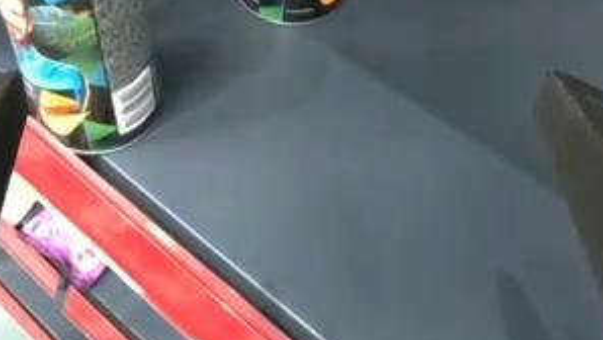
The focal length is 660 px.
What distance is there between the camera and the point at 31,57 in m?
0.267

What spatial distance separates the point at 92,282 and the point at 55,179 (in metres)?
0.404

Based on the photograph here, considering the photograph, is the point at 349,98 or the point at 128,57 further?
the point at 349,98

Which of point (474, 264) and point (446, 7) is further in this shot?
point (446, 7)

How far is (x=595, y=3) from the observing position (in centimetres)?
42.1

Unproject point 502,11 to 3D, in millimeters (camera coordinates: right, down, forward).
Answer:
(119, -95, 408)

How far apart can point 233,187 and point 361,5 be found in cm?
14.7

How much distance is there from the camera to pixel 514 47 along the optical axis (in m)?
0.393

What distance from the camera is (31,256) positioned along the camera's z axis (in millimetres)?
737

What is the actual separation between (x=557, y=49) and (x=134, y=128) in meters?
0.243

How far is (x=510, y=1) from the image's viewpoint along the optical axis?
415 mm

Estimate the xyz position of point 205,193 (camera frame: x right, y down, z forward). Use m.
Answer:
(-0.048, 0.012, 0.326)

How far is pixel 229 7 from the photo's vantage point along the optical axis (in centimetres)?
39.3

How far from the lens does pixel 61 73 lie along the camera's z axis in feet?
0.889

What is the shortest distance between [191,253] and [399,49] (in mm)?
168

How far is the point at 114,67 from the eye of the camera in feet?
0.915

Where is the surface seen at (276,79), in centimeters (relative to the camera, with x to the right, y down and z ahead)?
(-1.5, -4.9, 36.6)

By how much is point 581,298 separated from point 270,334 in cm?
13.9

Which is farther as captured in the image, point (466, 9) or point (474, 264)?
point (466, 9)

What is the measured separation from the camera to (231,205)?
32.4 cm

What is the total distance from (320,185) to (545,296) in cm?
11.0
